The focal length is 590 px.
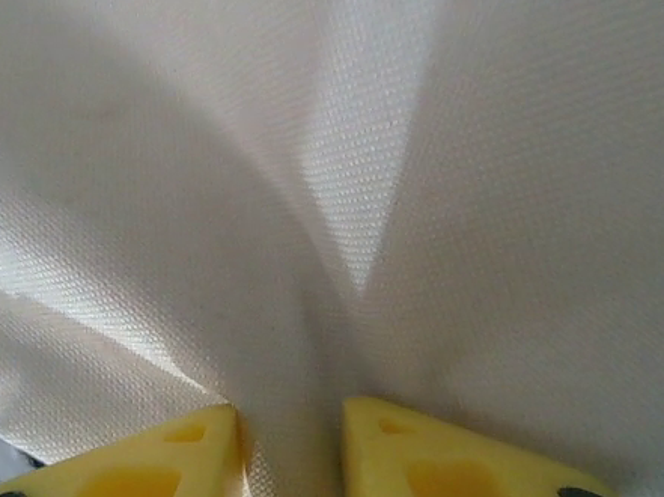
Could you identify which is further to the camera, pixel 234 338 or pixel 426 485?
pixel 234 338

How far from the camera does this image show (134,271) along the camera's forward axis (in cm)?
10.2

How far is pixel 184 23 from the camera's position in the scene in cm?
11.0

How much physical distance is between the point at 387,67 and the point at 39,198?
0.224 ft

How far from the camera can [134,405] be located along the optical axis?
0.10 metres

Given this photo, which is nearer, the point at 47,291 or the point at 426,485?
the point at 426,485

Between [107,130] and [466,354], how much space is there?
80mm

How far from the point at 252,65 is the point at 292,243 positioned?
3.3cm

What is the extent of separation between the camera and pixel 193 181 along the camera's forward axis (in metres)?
0.11

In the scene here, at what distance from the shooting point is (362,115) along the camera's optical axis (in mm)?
95

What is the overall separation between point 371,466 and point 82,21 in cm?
10.7

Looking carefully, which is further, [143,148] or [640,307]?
[143,148]

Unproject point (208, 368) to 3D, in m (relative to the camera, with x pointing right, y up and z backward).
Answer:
(-0.021, -0.020, -0.099)

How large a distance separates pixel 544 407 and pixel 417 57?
57mm

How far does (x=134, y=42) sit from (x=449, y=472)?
0.10 m

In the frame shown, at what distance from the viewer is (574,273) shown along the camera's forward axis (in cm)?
9.1

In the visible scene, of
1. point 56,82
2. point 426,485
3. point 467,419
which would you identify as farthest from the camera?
point 56,82

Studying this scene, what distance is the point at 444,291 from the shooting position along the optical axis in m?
0.10

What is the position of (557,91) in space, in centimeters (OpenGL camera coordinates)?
(3.2, 2.3, -8.6)

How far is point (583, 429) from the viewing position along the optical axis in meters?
0.09

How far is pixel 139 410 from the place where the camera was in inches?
3.95

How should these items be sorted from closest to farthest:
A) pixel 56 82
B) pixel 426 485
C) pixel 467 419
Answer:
1. pixel 426 485
2. pixel 467 419
3. pixel 56 82

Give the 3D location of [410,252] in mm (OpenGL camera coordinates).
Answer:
(12, 0, -96)
